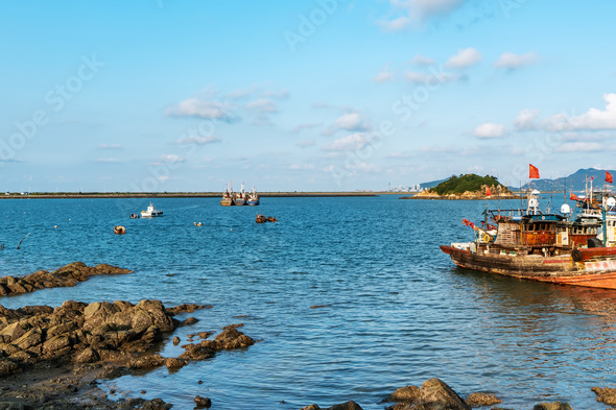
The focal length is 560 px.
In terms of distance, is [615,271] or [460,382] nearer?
[460,382]

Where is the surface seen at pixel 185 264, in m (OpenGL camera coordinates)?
(-12.06, -5.75, -54.90)

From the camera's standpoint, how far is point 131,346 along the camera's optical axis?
25.0 metres

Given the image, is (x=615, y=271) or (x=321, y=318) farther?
(x=615, y=271)

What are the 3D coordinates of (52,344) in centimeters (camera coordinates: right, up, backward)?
(-1067, -581, -2338)

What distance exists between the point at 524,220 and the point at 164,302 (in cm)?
3289

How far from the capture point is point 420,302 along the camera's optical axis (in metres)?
38.2

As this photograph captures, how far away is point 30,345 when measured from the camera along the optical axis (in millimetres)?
23248

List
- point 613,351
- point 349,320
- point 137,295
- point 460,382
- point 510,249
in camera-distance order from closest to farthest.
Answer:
point 460,382 → point 613,351 → point 349,320 → point 137,295 → point 510,249

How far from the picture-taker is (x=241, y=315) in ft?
106

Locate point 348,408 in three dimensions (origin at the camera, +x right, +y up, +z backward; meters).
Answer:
(1.06, -5.57, -16.17)

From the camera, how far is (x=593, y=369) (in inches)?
913

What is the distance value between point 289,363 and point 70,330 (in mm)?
9882

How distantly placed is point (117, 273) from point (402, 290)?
2424 cm

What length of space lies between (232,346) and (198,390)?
5.74 m

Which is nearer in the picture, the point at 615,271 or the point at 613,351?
the point at 613,351

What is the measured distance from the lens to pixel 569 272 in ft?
146

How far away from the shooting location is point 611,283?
140 feet

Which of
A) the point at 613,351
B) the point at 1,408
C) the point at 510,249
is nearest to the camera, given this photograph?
the point at 1,408

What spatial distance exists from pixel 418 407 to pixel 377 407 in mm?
1707

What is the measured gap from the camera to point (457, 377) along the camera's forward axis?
22.1 m

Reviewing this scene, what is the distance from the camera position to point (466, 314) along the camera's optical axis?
113 ft

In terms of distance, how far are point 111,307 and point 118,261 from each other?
1221 inches
